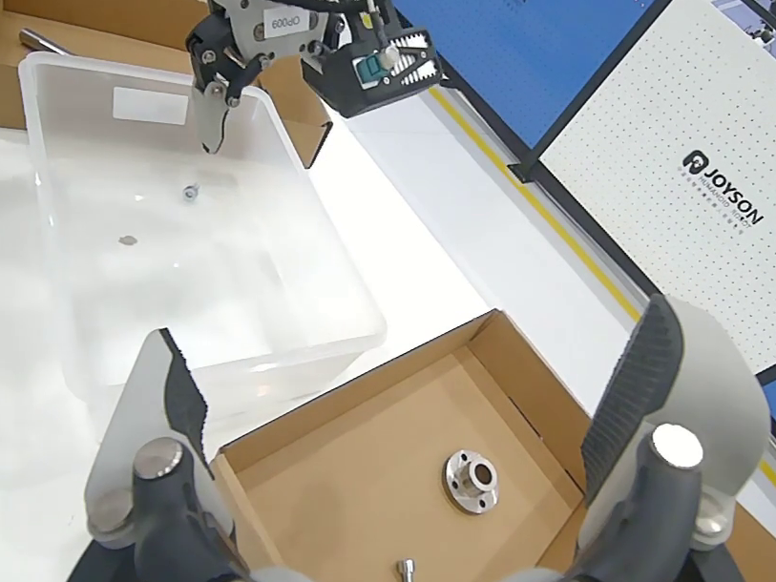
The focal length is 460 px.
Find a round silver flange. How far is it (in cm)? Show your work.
Pixel: (469, 478)
Edges: (444, 487), (497, 477)
Size in the image = sqrt((497 - 444)**2 + (487 - 477)**2) = 54 px
Physical size ~ 4.6 cm
Depth = focal length * physical size / size in the image = 460 * 4.6 / 54 = 39.2 cm
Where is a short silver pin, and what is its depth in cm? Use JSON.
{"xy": [404, 574], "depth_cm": 31.4}
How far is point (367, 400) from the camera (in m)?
0.38
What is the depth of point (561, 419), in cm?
45.1
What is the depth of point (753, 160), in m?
1.09
